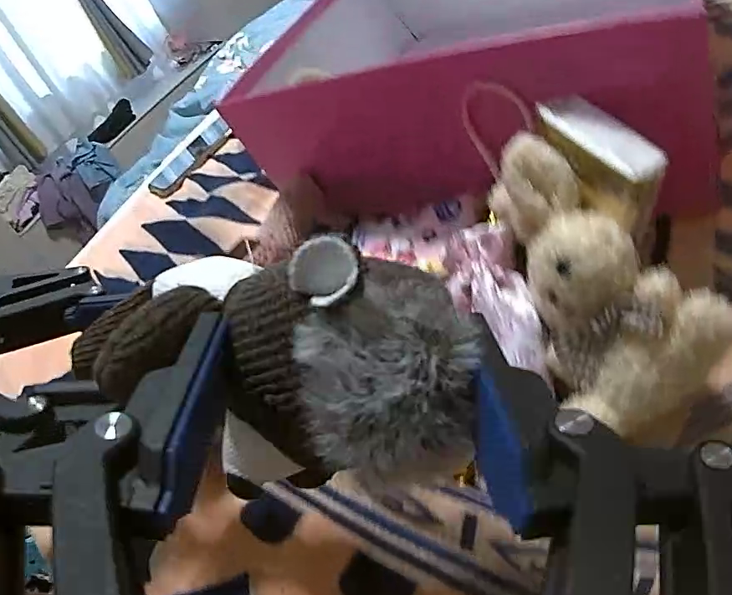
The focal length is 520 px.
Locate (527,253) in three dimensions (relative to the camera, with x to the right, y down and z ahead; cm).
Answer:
(6.5, -1.6, 20.1)

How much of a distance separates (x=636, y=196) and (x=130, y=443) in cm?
16.8

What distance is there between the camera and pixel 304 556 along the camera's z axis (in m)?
0.20

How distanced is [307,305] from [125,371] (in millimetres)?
69

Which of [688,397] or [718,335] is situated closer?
[718,335]

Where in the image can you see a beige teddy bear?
[603,291]

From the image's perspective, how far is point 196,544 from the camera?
0.749 feet

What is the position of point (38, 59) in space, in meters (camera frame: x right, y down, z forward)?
(-1.639, -1.106, 1.972)

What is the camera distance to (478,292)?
0.671 feet

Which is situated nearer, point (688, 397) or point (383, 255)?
point (688, 397)

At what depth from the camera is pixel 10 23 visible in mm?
1798

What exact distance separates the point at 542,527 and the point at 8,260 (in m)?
2.36

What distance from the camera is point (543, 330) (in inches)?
7.46

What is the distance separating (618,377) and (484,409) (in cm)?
9.4

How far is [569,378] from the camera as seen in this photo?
178 mm

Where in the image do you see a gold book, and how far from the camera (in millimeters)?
[603, 153], 163 millimeters

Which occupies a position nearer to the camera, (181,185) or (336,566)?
(336,566)

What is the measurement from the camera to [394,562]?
0.18 m

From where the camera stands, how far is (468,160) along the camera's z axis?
249mm
